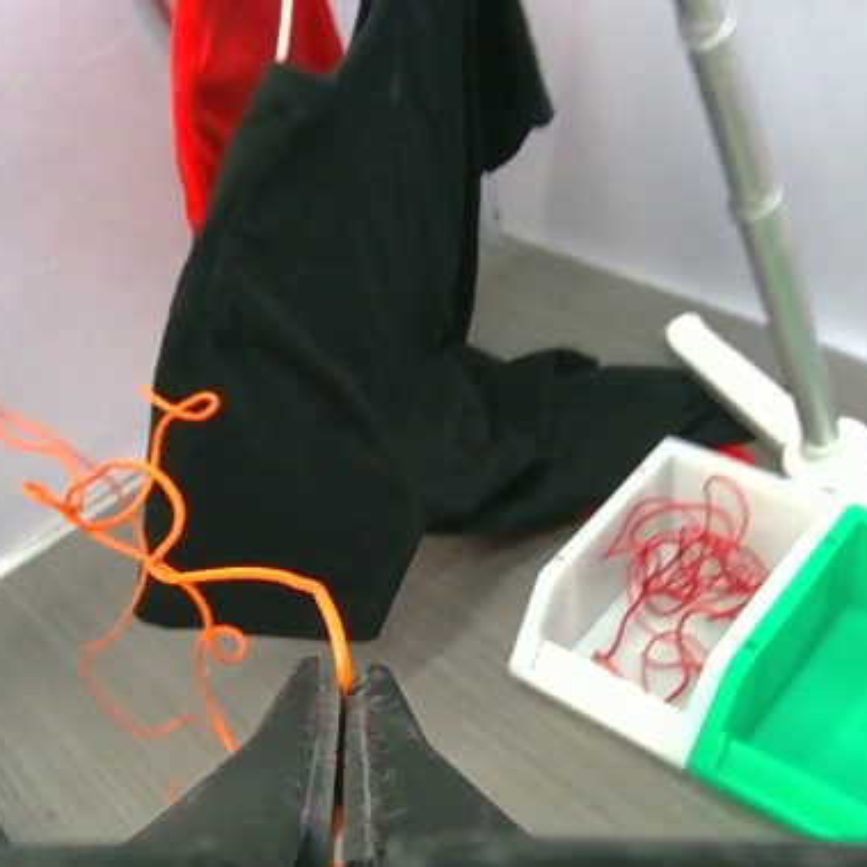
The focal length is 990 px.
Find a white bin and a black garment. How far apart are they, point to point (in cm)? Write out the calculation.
White bin: at (575, 607), depth ~ 61.7 cm
Black garment: at (387, 435), depth ~ 57.0 cm
Offset across the image ~ 15.5 cm
Depth offset = 61.7 - 57.0 = 4.7 cm
Total distance = sqrt(offset across the image**2 + depth offset**2) = sqrt(15.5**2 + 4.7**2) = 16.2 cm
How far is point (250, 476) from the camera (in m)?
0.504
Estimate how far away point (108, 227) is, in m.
0.831
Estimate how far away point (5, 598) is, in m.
0.799
